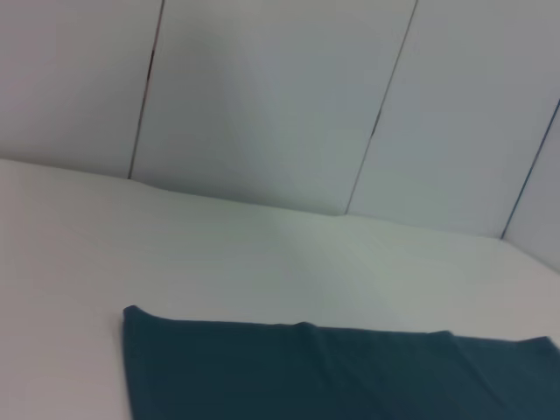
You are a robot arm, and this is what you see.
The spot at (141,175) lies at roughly 85 centimetres from the camera.
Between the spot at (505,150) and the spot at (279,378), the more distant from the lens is the spot at (505,150).
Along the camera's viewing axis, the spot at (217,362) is 46 centimetres out.
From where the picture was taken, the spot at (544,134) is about 108 centimetres away.
